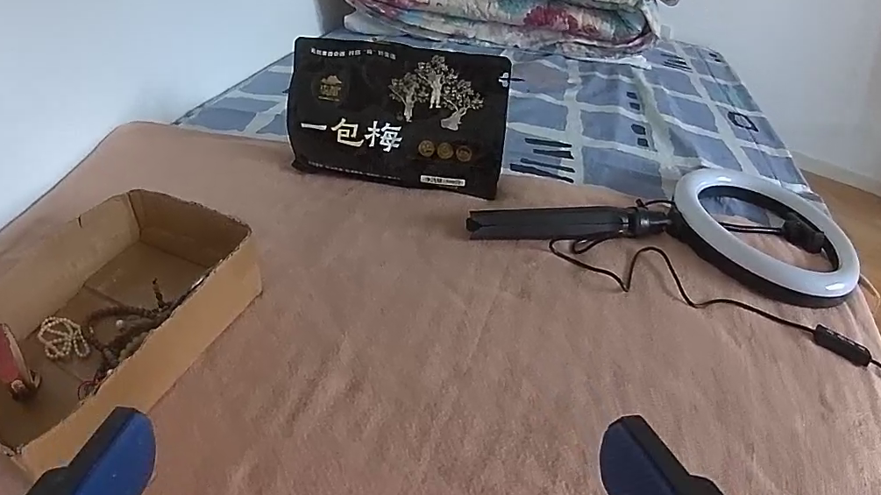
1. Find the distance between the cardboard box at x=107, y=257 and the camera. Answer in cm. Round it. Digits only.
48
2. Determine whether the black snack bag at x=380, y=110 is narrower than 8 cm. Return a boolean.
false
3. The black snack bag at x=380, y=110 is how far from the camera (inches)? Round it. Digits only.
22
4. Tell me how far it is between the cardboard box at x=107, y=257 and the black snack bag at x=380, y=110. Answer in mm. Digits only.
318
